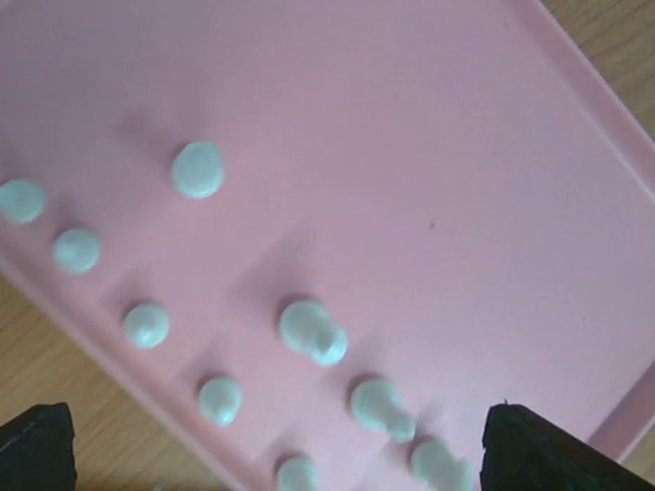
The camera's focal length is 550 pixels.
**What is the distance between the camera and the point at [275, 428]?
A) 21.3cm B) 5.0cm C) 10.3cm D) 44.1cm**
A

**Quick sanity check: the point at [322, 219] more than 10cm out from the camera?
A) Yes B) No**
A

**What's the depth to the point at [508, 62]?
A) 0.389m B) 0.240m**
B

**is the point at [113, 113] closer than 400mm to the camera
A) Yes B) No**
A

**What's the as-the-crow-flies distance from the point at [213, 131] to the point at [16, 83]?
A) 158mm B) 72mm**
B

